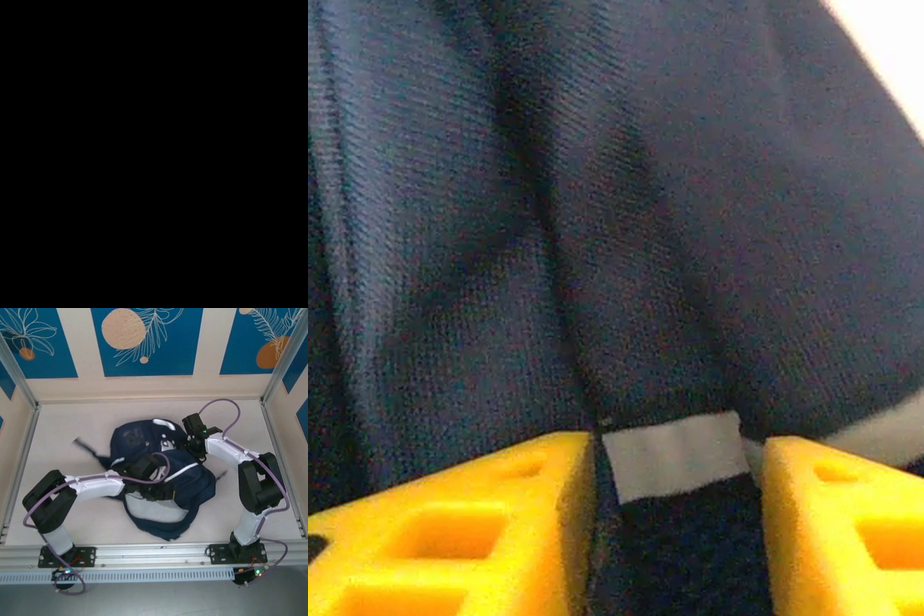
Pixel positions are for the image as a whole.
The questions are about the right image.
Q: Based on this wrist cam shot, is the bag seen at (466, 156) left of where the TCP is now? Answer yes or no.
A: yes
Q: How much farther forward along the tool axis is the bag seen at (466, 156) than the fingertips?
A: roughly 1.5 cm
